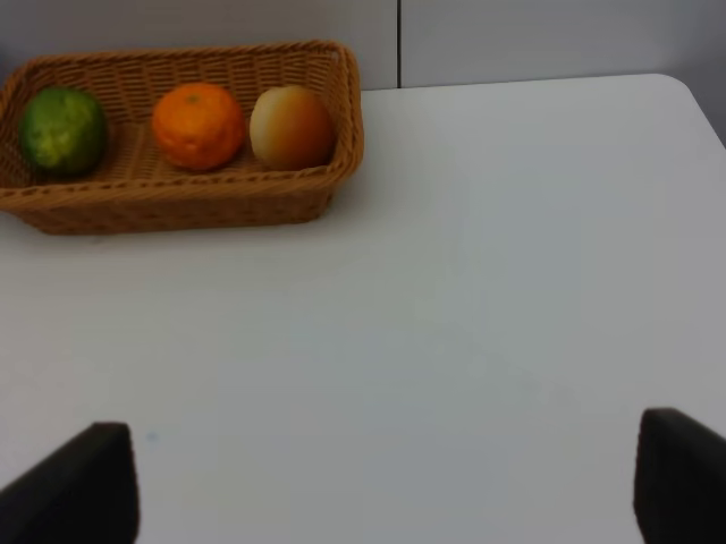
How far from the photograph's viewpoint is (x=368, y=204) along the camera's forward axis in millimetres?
563

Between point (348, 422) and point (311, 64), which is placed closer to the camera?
point (348, 422)

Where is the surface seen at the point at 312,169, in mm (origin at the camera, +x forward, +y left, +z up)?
(484, 35, 76)

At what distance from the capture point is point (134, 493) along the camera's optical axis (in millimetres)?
120

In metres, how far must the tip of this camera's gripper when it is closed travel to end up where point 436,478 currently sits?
0.293

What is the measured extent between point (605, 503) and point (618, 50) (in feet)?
1.445

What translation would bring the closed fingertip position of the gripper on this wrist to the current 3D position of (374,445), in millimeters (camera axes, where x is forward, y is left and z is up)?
(294, -4, -72)

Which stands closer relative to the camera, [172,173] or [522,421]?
[522,421]

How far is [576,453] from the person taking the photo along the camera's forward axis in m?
0.402

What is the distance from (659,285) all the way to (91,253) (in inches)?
16.82

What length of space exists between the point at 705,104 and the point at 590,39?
6.04 inches

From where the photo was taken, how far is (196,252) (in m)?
0.538

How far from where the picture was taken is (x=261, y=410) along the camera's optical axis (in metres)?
0.436

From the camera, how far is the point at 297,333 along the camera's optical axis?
476 mm

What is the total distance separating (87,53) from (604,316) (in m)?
0.474

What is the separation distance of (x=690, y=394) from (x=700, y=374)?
0.018 meters

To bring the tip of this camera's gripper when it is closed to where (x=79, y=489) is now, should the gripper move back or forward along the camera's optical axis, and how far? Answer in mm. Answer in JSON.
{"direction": "back", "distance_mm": 20}

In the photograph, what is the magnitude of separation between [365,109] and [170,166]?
0.631 feet

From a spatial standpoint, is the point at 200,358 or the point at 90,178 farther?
the point at 90,178

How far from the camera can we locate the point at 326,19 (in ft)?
2.006

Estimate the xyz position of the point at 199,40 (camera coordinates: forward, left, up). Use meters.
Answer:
(0.623, 0.146, 0.214)

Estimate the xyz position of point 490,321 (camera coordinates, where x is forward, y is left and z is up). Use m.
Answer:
(0.472, -0.089, -0.031)

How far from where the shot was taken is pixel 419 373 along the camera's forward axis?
44.7cm

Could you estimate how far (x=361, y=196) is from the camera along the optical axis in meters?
0.570

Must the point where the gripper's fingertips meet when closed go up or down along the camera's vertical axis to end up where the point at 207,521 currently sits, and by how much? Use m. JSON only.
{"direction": "down", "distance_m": 0.108}
